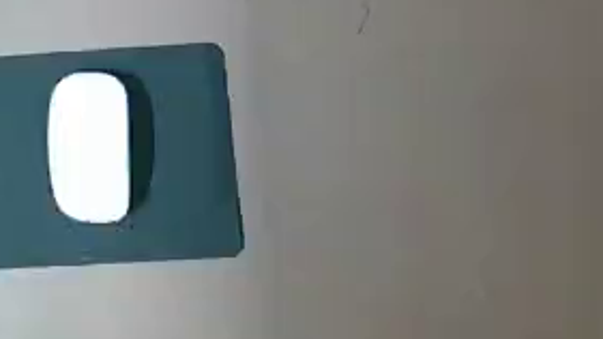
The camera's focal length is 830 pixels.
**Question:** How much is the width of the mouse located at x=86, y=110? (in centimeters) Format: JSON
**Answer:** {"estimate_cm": 6.1}

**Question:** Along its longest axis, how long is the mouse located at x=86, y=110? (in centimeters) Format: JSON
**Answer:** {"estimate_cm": 11.2}

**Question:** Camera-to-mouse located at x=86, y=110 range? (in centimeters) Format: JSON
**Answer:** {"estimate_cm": 60.4}

